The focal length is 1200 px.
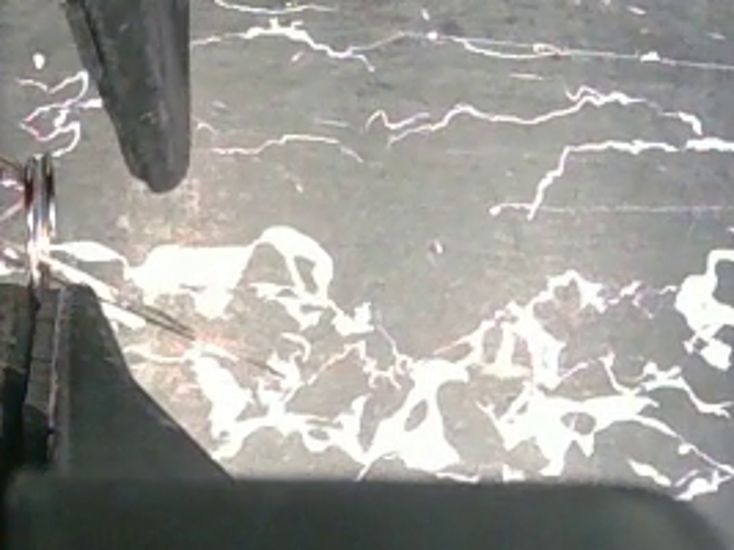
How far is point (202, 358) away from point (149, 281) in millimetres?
23

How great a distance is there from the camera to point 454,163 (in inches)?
12.46

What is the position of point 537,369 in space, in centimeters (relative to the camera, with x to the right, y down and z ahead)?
(4.1, 2.3, 32.4)

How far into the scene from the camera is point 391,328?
1.025ft

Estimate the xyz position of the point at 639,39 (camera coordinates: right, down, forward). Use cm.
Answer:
(6.9, -6.2, 33.1)

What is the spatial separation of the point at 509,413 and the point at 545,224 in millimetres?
49

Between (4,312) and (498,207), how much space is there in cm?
20.6

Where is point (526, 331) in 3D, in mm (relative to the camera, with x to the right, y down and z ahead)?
(38, 14, 323)

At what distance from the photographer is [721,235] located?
1.111 ft

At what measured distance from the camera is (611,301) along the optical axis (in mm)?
330

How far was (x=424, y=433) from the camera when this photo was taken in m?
0.32

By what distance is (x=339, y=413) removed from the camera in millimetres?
309

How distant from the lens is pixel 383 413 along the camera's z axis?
1.024 ft

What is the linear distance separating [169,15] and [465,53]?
19.8cm

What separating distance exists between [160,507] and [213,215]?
0.27 m

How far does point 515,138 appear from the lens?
32.1 centimetres

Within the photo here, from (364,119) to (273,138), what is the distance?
24 millimetres

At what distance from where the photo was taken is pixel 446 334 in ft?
1.04
